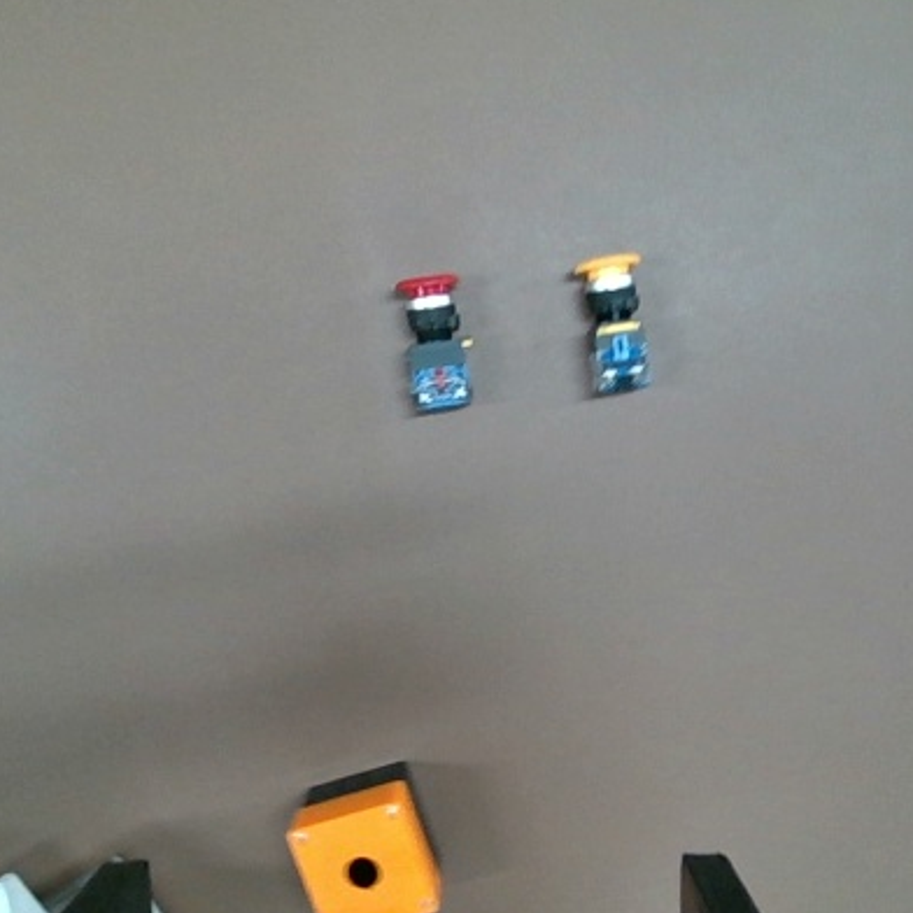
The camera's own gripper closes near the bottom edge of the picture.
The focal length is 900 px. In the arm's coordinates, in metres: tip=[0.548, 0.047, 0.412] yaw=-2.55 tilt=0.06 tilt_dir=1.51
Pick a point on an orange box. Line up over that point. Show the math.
Orange box: pixel (359, 839)
Where the gripper would land: (477, 531)
Error right in the image ≈ -0.074 m
Error up in the image ≈ -0.184 m
Image right, in the arm's axes = (cos(yaw), sin(yaw)) = (cos(-2.55), sin(-2.55)) = (-0.830, -0.558)
Image up, in the arm's axes = (-sin(yaw), cos(yaw)) = (0.558, -0.830)
Move = error right × image right + error up × image up = -0.074 × (-0.830, -0.558) + (-0.184) × (0.558, -0.830) = (-0.041, 0.194) m
Goal = tip + move = (0.548, 0.047) + (-0.041, 0.194) = (0.507, 0.241) m
Distance to move = √((-0.041)² + 0.194²) = 0.198 m
Lined up before moving (within 0.02 m)? 0.198 ≥ 0.02, so no
